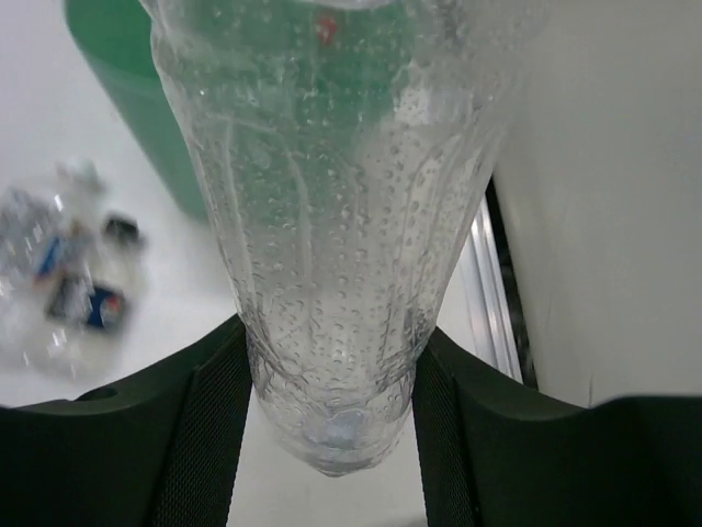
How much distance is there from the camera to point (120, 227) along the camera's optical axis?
41.7 cm

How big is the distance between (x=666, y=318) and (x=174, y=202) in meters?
0.505

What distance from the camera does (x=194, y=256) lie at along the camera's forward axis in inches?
18.25

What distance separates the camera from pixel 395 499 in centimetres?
45.8

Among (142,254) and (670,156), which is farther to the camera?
(142,254)

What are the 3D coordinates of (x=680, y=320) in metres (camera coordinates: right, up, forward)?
(0.293, -0.044, 0.378)

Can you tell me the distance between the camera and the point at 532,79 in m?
0.530

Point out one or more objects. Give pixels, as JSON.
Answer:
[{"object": "red-capped bottle", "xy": [330, 198]}]

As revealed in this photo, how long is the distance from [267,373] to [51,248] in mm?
360

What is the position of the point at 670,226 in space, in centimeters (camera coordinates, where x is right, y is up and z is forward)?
(28.5, 3.9, 37.8)

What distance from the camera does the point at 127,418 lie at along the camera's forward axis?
61 millimetres

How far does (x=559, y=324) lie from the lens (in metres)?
0.527

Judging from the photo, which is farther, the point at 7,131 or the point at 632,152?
the point at 7,131

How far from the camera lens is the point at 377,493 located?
1.493 ft

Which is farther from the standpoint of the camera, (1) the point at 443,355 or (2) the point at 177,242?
(2) the point at 177,242

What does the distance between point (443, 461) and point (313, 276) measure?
0.048 metres

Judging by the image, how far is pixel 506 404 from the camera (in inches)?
2.79

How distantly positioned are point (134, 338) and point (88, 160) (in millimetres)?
199
